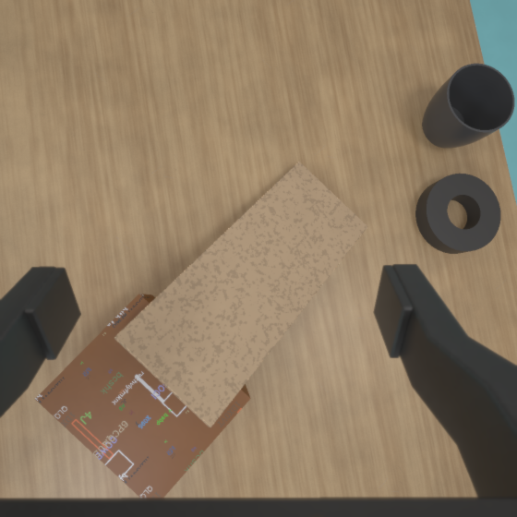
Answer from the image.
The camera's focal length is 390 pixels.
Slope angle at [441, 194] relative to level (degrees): 0
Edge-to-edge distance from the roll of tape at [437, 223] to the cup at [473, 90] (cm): 2.5
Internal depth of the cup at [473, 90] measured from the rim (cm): 5.2
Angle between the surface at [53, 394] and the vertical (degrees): 90
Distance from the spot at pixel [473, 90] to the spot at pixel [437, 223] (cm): 13.0
